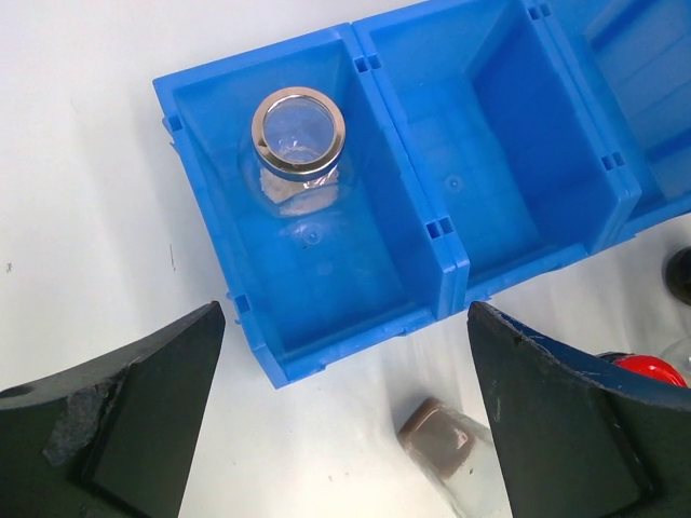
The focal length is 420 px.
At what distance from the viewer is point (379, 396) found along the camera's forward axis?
0.387m

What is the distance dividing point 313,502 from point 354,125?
32.8 centimetres

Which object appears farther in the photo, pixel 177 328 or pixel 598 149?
pixel 598 149

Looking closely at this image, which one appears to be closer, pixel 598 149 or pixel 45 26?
pixel 598 149

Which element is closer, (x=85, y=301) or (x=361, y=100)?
(x=361, y=100)

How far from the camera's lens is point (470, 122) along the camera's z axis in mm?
435

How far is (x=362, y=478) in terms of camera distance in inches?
14.74

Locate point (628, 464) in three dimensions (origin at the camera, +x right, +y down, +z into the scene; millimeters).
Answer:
(42, 31, 63)

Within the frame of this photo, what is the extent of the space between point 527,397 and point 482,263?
1.075ft

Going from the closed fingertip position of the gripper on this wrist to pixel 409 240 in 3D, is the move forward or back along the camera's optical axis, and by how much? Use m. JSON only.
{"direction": "forward", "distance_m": 0.184}

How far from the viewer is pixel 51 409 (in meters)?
0.066

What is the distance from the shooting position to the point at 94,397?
77 millimetres

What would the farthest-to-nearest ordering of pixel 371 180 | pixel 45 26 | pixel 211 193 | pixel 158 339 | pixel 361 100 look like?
pixel 45 26, pixel 371 180, pixel 361 100, pixel 211 193, pixel 158 339

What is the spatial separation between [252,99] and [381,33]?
11.4 centimetres

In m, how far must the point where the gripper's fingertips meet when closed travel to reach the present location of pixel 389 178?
0.200

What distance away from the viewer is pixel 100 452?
0.258 ft

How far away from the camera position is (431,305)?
1.118ft

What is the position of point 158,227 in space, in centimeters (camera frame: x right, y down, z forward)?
(-17.6, -3.2, 38.8)

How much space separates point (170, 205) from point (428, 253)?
244mm

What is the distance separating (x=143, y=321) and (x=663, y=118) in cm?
53.7

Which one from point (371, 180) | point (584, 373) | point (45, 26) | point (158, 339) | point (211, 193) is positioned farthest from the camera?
point (45, 26)

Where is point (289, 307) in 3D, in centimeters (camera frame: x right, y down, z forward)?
(-5.4, 4.1, 38.7)

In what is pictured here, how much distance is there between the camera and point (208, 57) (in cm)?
41.8

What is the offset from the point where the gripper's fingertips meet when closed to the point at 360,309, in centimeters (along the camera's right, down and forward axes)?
(1.2, 2.6, 24.5)

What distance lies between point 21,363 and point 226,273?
228 millimetres

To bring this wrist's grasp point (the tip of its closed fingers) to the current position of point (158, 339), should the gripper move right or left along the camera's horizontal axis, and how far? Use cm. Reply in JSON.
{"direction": "left", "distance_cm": 4.8}

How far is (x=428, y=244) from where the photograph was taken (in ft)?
0.991
